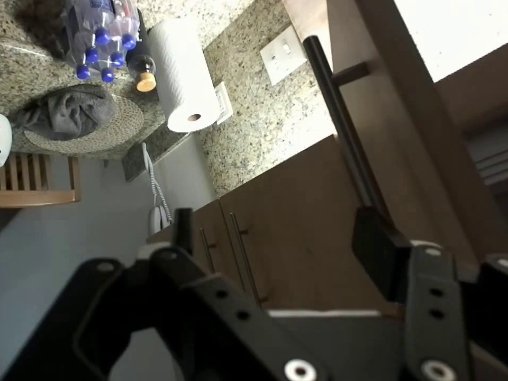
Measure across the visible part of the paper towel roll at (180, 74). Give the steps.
Physical size ≈ 31.6 cm
Endpoints: (165, 20), (197, 130)
Apparent size = √((197 − 165)² + (130 − 20)²) = 115 px
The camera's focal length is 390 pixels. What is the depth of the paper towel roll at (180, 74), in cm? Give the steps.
Depth = focal length × physical size ÷ apparent size = 390 × 31.6 ÷ 115 = 107.2 cm
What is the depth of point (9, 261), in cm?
255.1
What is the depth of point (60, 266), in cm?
202.6
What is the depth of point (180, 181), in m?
1.342
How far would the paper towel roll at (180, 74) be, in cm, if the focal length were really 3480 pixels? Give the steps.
Depth = focal length × physical size ÷ apparent size = 3480 × 31.6 ÷ 115 = 956.2 cm
